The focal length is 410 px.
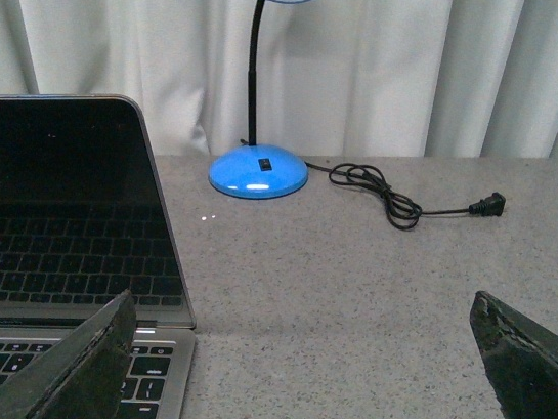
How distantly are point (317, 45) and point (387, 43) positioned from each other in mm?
100

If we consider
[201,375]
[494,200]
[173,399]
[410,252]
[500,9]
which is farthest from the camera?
[500,9]

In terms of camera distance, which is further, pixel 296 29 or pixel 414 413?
pixel 296 29

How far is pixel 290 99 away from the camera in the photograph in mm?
621

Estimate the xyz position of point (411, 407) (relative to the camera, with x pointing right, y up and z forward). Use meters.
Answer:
(0.093, -0.139, 0.289)

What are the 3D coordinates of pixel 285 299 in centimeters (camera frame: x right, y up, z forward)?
(0.5, -8.4, 37.9)

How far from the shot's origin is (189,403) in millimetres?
287

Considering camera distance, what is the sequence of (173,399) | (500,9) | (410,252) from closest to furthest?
(173,399) < (410,252) < (500,9)

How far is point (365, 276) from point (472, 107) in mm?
382

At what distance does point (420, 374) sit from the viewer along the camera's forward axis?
0.31 m

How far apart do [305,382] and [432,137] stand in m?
0.50

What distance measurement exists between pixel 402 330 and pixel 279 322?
10.6 centimetres

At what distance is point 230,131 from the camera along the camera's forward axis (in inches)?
25.38

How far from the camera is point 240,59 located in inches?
23.05

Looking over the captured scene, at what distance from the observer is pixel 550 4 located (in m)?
0.57

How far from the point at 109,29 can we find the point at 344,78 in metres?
0.35

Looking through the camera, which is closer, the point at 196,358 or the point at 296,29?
the point at 196,358

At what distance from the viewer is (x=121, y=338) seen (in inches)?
3.49

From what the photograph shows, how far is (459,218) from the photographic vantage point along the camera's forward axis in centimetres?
50.9

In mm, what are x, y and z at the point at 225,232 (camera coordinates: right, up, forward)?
(-63, -26, 475)

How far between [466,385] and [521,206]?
0.32 meters

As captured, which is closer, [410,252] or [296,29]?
[410,252]

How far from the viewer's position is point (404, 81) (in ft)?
2.00
